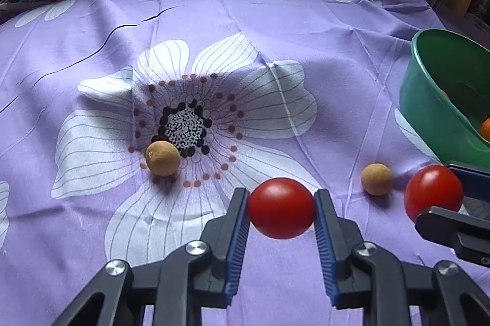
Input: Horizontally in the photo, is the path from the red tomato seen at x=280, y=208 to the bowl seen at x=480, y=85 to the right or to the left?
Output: right
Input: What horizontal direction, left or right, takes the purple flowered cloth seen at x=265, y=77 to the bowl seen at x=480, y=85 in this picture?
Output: right
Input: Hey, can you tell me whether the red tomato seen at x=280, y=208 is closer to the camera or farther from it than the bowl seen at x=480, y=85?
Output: closer
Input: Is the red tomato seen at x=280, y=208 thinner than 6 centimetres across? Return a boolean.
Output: true
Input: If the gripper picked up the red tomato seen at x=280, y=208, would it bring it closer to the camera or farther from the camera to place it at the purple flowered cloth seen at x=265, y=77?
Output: farther
